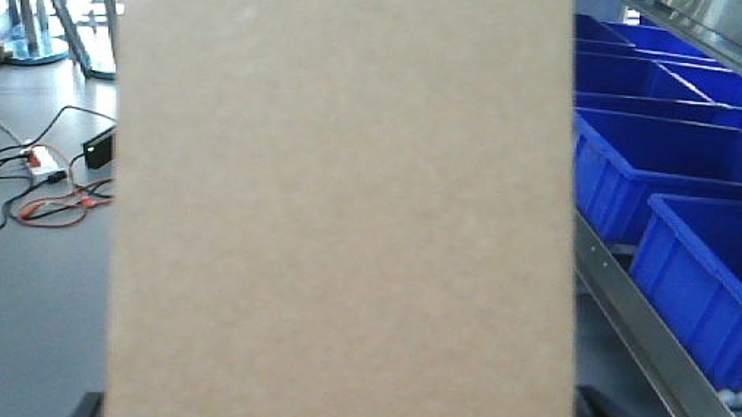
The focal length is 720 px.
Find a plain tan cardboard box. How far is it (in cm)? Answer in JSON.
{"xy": [338, 205], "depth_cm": 7.9}
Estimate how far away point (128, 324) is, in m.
0.078
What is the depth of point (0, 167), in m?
2.448
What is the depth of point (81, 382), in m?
1.620
